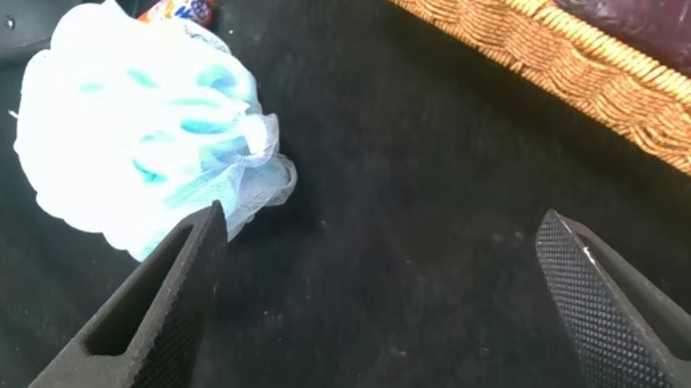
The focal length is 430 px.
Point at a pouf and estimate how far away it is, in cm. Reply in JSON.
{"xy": [126, 120], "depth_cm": 20.2}
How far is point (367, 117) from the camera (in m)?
0.28
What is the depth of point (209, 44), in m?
0.23
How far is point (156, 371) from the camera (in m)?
0.08
